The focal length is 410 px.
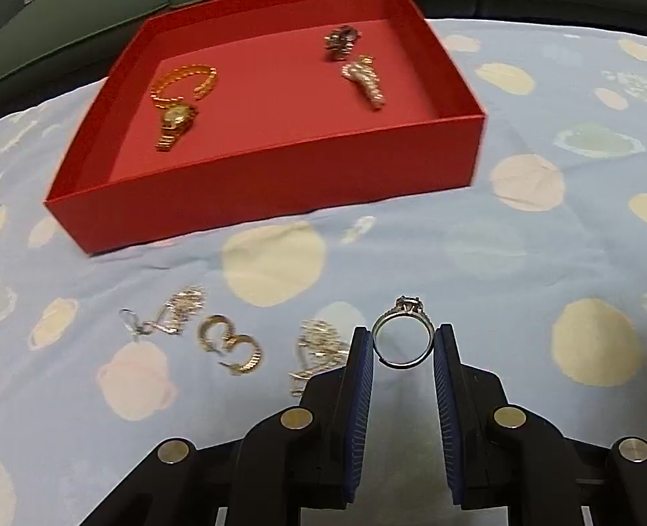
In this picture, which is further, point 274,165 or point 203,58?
point 203,58

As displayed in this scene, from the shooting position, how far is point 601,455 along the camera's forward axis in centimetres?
6.3

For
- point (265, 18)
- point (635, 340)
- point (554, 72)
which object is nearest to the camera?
point (635, 340)

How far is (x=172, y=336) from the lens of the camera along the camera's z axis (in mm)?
193

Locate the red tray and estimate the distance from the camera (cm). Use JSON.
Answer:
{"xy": [273, 186], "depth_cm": 20.2}

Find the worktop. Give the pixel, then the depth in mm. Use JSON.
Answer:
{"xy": [603, 167], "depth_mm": 211}

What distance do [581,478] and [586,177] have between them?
0.209m

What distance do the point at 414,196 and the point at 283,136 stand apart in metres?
0.100

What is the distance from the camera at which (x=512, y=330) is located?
168 mm

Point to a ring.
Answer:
[403,339]

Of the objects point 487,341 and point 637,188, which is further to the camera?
point 637,188

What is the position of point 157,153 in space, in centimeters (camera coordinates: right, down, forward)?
(-12.3, -7.6, 27.2)

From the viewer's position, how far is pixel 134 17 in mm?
725

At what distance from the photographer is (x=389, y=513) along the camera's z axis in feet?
0.448

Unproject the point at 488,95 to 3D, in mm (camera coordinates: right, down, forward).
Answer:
(116, -122, 261)

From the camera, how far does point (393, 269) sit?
195 millimetres

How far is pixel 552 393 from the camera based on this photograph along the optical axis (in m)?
0.149

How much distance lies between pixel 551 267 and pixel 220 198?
17.1 centimetres

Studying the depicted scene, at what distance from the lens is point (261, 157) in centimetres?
18.4

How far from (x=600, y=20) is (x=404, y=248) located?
103.9cm
